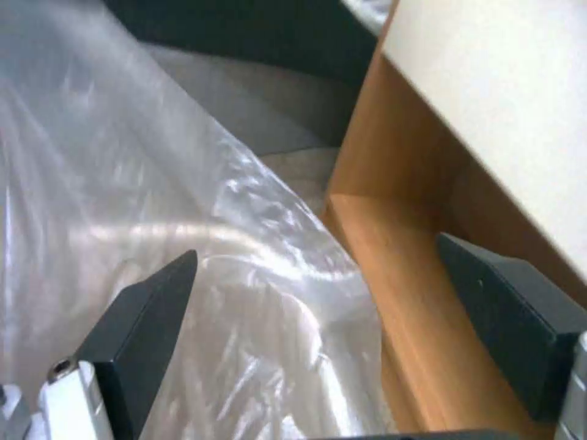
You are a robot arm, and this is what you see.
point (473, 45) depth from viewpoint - 29.4 cm
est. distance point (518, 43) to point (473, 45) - 4.3 cm
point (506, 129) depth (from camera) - 27.0 cm
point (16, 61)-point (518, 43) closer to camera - point (518, 43)
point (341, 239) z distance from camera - 53.2 cm
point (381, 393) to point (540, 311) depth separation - 34.5 cm
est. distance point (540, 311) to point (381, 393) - 38.7 cm
